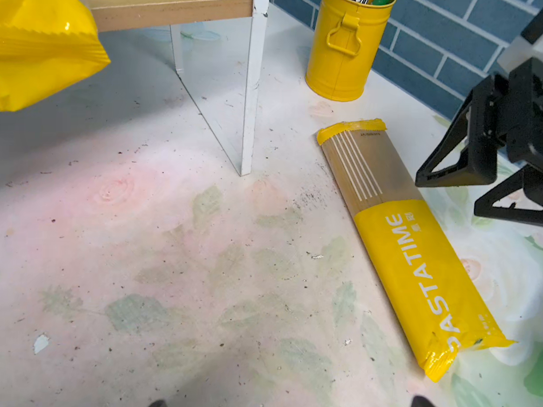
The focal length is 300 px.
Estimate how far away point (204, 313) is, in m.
0.251
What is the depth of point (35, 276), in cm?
24.8
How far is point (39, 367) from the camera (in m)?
0.214
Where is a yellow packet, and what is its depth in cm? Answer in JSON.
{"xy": [444, 316], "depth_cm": 25.0}
